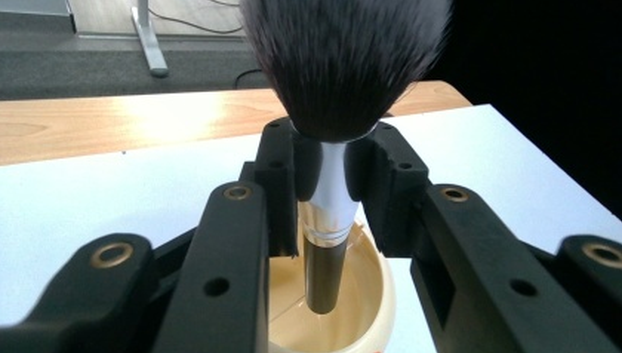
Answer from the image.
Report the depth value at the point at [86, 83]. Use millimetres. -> 1161 millimetres
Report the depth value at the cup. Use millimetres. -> 146 millimetres
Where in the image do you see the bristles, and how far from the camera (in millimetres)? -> [344, 58], 75 millimetres
